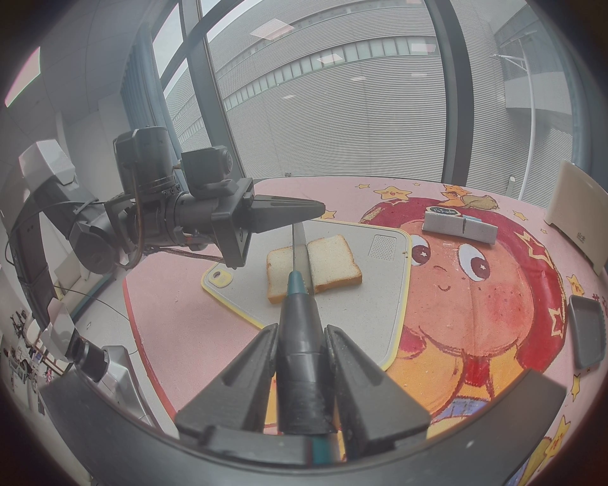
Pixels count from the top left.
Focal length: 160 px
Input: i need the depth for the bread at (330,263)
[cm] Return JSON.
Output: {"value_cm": 18}
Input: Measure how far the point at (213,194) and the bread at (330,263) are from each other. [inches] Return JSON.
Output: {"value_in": 5}
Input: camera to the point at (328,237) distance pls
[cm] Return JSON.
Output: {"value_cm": 22}
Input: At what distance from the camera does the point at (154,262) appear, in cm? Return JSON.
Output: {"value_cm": 30}
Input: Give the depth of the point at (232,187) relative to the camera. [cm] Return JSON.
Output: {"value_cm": 13}
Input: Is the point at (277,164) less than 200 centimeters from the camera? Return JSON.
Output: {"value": true}
